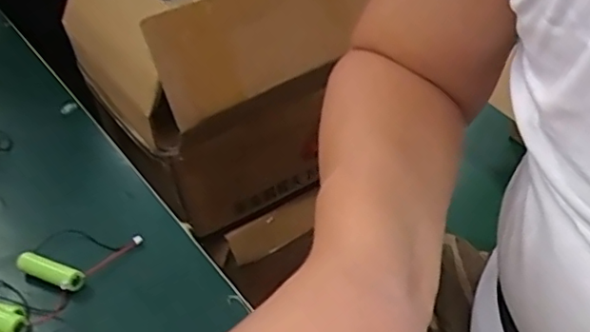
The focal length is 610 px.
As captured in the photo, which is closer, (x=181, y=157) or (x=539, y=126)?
(x=539, y=126)

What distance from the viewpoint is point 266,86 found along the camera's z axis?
553mm

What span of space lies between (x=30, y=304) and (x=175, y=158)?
197 mm

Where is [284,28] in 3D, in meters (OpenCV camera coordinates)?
(-0.010, -0.122, 0.541)

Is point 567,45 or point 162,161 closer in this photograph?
point 567,45

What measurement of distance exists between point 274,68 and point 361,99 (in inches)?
7.54

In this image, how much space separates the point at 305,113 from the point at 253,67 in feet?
0.33

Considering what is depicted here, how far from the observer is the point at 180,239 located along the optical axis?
45.6 centimetres

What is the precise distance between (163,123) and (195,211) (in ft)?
0.41

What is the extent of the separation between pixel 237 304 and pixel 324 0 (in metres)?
0.29

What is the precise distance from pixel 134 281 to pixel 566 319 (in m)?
0.28

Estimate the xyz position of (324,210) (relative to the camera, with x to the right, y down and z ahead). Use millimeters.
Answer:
(14, 21, 283)

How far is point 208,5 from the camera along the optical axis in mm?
511

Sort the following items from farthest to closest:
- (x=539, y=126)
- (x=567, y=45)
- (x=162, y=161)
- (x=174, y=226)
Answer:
(x=162, y=161), (x=174, y=226), (x=539, y=126), (x=567, y=45)

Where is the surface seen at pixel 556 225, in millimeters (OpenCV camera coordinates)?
(142, 33, 333)

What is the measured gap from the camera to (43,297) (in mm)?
422

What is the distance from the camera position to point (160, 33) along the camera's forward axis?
1.615ft

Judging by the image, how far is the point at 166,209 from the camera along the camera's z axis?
18.97 inches

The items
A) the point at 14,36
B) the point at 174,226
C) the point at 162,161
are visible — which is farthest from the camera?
the point at 14,36

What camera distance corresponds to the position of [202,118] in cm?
53.0

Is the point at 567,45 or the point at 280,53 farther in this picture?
the point at 280,53

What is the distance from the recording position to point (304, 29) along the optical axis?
554mm

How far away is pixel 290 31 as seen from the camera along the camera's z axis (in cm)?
54.7
